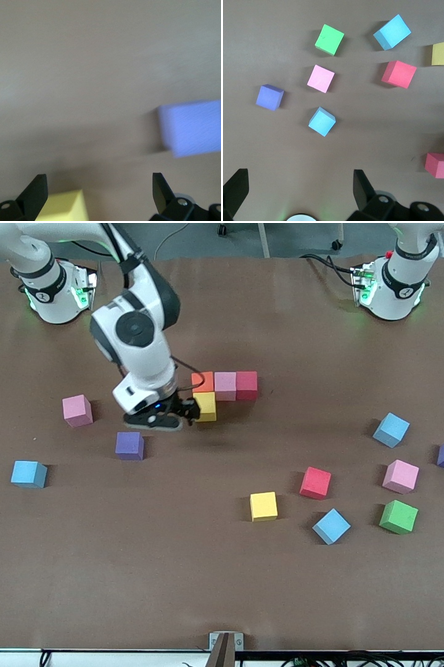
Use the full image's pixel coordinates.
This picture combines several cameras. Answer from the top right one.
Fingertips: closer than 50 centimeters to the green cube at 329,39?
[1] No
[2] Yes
2
